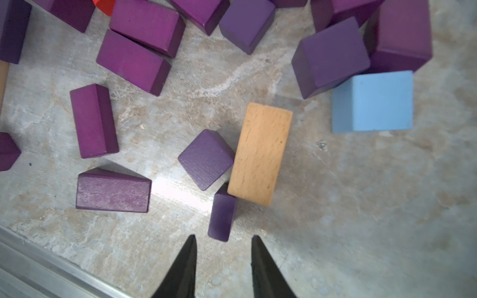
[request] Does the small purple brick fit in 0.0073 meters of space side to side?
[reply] No
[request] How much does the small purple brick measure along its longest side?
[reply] 0.036 meters
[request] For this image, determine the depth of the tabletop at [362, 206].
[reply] 0.147 meters
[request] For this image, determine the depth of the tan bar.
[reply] 0.128 meters
